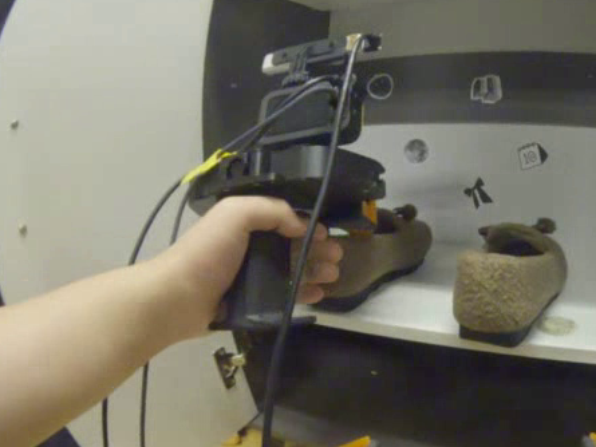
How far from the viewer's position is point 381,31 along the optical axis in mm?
627

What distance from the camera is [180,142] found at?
46.1 centimetres

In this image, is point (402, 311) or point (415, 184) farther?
point (415, 184)

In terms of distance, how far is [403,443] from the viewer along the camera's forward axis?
1.430ft

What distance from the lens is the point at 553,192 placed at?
51.2 cm

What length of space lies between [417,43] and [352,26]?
12.8cm

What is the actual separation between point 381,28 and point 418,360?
0.61 metres

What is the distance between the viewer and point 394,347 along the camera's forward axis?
2.207ft

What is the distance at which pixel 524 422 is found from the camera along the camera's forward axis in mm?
418

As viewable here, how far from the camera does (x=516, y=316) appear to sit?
30.0 centimetres

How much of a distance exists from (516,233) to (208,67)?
416mm

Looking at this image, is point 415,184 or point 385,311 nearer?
point 385,311

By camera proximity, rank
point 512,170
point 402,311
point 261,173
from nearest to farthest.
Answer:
1. point 261,173
2. point 402,311
3. point 512,170

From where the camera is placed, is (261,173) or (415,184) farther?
(415,184)

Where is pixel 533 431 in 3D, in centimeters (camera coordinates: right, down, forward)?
(26.3, 28.6, 39.6)

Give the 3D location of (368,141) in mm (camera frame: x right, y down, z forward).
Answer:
(107, -150, 675)

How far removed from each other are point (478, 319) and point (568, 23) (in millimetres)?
482

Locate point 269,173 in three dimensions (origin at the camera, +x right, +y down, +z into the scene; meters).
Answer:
(-0.019, -0.035, 0.264)

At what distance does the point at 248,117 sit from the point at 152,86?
0.565 ft

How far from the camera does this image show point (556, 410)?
42.2 cm

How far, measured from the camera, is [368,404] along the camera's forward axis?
0.53 metres

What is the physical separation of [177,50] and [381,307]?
394 mm

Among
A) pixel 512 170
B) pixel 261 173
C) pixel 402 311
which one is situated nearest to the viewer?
pixel 261 173
